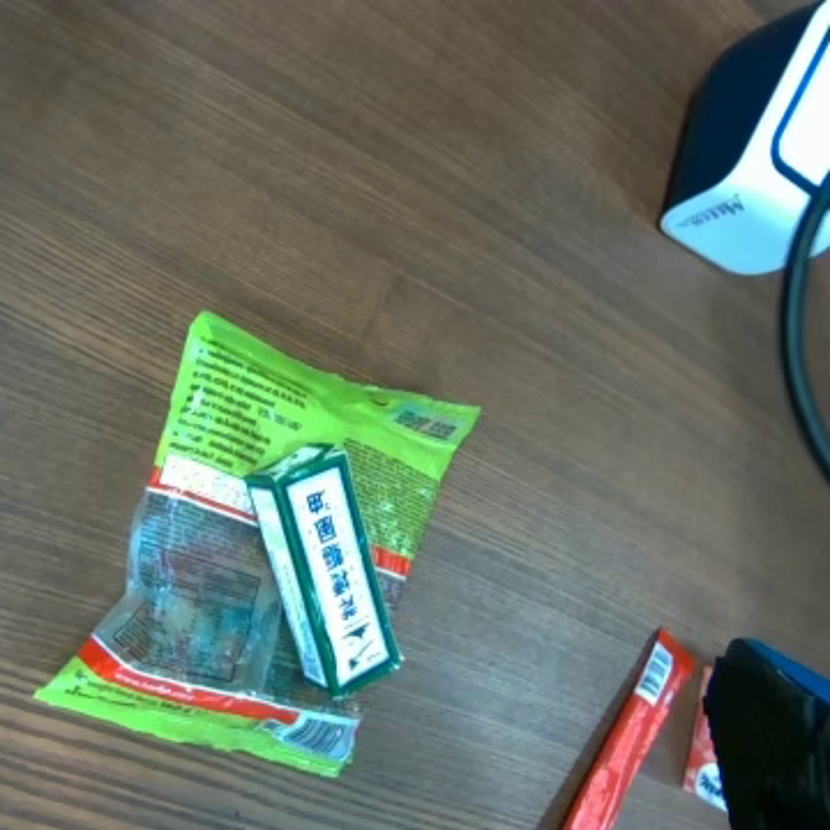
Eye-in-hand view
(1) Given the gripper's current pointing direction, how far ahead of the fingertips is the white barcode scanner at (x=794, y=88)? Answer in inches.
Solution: 13.1in
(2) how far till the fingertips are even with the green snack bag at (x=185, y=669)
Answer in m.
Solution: 0.137m
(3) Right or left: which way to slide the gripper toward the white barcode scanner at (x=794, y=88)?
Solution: right
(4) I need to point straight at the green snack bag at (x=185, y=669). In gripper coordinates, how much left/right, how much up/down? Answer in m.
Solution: left: 0.058m / down: 0.134m
